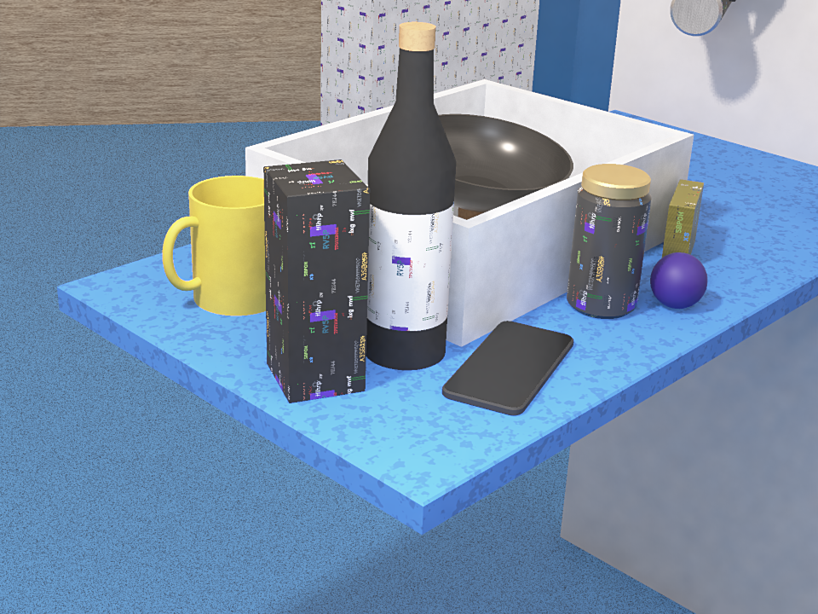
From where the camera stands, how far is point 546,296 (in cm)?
121.3

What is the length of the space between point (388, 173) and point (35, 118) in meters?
3.512

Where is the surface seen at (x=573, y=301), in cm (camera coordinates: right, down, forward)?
(16.4, -0.6, 119.3)

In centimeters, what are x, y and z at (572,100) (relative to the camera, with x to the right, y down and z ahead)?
(45.0, -57.0, 330.7)

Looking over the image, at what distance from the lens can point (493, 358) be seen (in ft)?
3.571

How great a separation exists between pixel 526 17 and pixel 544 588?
1.304 meters

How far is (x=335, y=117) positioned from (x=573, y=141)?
3.805ft

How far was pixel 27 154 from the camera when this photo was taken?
3.961 m

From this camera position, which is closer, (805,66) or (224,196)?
(224,196)

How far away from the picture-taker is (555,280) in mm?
1217

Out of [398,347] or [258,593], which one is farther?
[258,593]

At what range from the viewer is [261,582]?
205.9 cm

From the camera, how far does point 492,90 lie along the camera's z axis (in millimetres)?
1499

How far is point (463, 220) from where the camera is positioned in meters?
1.088

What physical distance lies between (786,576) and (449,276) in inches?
42.12

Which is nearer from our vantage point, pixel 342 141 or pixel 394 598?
pixel 342 141

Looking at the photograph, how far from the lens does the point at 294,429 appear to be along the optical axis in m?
0.988

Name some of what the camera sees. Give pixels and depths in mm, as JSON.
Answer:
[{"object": "bowl", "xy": [501, 160], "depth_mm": 1391}, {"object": "mug", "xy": [223, 246], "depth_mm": 1132}]
